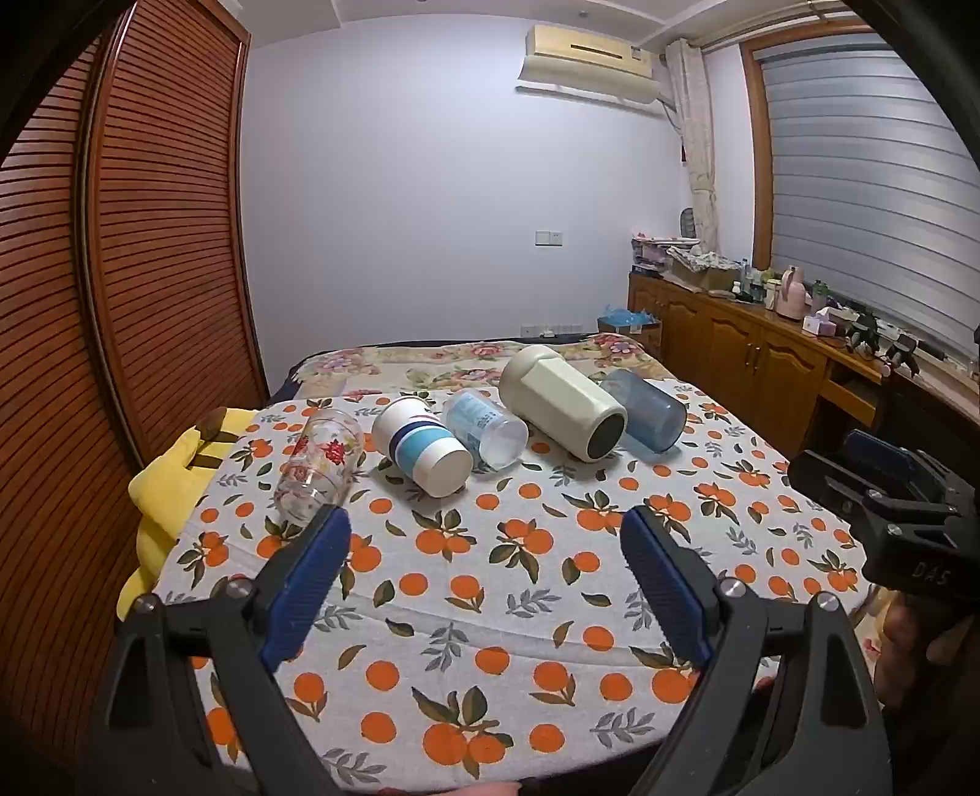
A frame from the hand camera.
What does the large cream cup located at [561, 401] measure lengthwise? Use centimeters. A rough figure will do. Tell me briefly. It's about 15 centimetres long.
Across, is the large cream cup located at [561, 401] bigger than 5 centimetres? Write 1 for yes and 0 for no. 1
Depth estimate for the large cream cup located at [561, 401], please. Use centimeters. A rough figure will do. Tell me briefly. That's 38 centimetres.
Length of the straight line joining the large cream cup located at [561, 401] and the blue translucent cup located at [644, 411]? Use centimeters. A rough figure will do. Tell me briefly. Somewhere around 10 centimetres.
What distance separates the orange-print cloth from the camera? Use centimeters. A rough figure will do. Tell me briefly. Estimated at 25 centimetres.
